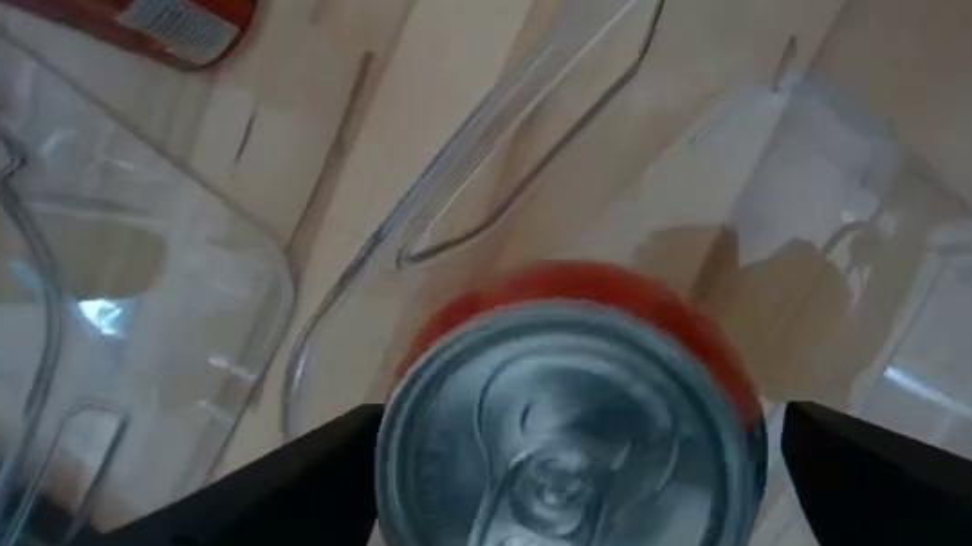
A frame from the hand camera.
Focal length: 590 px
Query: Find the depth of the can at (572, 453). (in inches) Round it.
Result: 4 inches
